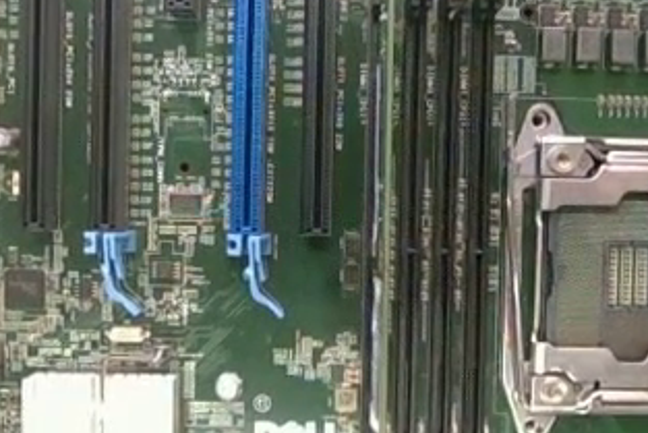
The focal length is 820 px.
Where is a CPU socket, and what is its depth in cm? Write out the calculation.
Pixel: (634, 318)
Edges: (633, 139), (633, 415)
Apparent size = 415 - 139 = 276 px
Actual size ≈ 8.4 cm
Distance from the camera = focal length * actual size / apparent size = 820 * 8.4 / 276 = 25.0 cm
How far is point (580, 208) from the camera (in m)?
0.246
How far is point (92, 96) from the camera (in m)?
0.241
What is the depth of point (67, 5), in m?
0.242
